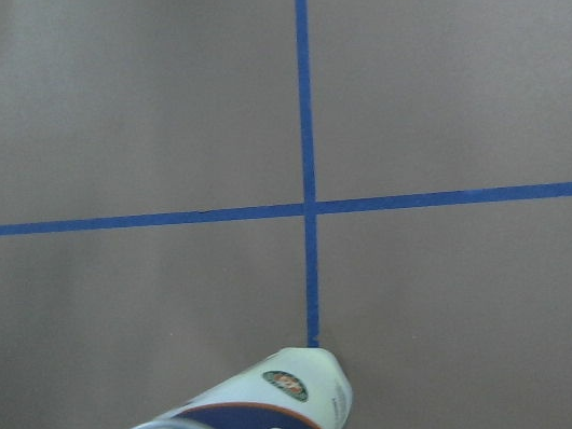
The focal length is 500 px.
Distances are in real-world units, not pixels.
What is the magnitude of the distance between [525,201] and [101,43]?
39.5cm

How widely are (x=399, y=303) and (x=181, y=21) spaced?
31.0cm

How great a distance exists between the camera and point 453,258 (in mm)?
364

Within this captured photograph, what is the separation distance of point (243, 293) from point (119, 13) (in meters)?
0.285

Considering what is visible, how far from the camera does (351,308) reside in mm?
385

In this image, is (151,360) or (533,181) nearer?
(533,181)

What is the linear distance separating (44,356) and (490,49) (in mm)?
466

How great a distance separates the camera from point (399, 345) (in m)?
0.371

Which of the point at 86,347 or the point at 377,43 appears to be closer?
the point at 377,43

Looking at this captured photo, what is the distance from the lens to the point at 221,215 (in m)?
0.425

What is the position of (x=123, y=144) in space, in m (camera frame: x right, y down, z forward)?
(-0.147, -0.063, 0.461)

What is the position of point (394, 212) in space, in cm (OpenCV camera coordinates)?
(8.4, -0.1, 38.1)

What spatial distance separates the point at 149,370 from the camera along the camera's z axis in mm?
433

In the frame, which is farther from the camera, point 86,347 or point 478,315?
point 86,347

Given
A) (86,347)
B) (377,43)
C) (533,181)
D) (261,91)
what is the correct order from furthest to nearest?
1. (86,347)
2. (261,91)
3. (377,43)
4. (533,181)

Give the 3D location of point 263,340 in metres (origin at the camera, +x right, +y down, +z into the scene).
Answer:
(-0.018, 0.103, 0.404)

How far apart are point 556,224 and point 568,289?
0.046 m

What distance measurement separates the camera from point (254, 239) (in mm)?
414

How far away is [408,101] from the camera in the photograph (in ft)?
1.264

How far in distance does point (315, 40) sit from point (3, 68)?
12.59 inches

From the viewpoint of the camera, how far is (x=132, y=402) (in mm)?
436

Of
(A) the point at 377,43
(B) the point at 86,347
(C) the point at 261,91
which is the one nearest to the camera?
(A) the point at 377,43

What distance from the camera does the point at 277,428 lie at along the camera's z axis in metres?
0.228
